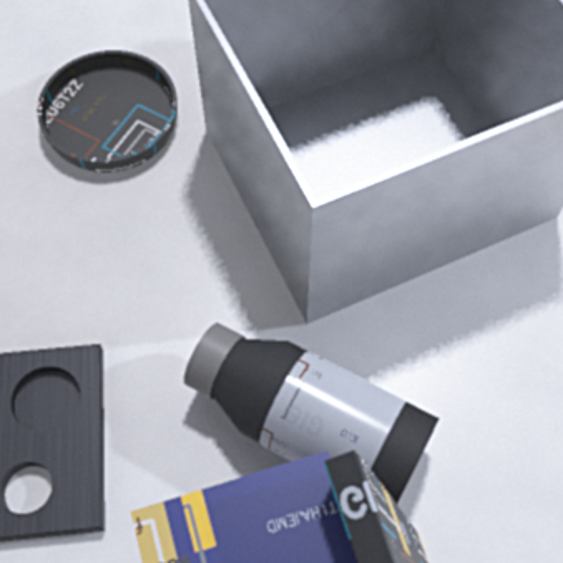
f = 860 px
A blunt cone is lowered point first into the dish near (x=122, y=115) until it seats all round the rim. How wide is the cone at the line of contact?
2.6 inches
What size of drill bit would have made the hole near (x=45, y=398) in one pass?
1.2 inches
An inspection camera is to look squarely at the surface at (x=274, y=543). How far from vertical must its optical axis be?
0°
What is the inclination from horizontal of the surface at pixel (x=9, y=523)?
0°
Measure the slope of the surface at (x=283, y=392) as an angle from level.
14°
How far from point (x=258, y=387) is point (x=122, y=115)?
7.2 inches
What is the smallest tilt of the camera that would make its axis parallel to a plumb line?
27°
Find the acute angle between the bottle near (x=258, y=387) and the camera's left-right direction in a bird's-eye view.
29°
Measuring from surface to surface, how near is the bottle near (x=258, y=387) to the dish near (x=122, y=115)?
4.2 inches
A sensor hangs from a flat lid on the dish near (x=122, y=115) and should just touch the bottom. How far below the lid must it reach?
0.4 inches
